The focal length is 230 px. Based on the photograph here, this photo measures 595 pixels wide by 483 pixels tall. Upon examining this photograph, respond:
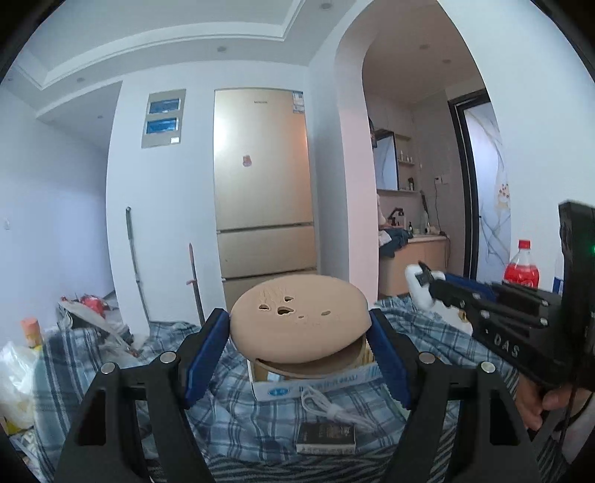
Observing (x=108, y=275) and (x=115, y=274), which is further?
(x=108, y=275)

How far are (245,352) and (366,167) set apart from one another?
1.513 m

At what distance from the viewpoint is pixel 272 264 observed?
1.203 metres

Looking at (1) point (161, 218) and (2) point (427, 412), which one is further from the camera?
(1) point (161, 218)

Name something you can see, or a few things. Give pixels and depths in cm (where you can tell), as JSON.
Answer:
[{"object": "dark small book", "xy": [327, 438], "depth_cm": 18.5}, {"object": "white cable", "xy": [327, 407]}, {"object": "blue plaid cloth", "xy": [260, 420], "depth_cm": 23.7}]

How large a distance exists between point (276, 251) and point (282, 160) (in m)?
0.492

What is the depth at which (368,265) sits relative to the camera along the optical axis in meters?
1.485

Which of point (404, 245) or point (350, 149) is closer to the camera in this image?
point (350, 149)

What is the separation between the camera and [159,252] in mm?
1460

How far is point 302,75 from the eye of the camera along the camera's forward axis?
1.635m

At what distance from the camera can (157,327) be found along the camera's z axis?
432 millimetres

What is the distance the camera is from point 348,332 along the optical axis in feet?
0.326

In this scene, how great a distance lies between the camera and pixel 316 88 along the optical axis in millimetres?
1546

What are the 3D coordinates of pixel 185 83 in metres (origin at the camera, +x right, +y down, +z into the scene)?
(-0.928, -1.381, 1.337)

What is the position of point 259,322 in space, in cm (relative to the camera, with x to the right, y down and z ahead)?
(-1.9, 3.6, 11.0)

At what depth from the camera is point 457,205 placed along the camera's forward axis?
5.663 ft

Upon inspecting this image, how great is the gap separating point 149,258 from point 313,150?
1542 millimetres

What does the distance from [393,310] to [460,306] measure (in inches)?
14.47
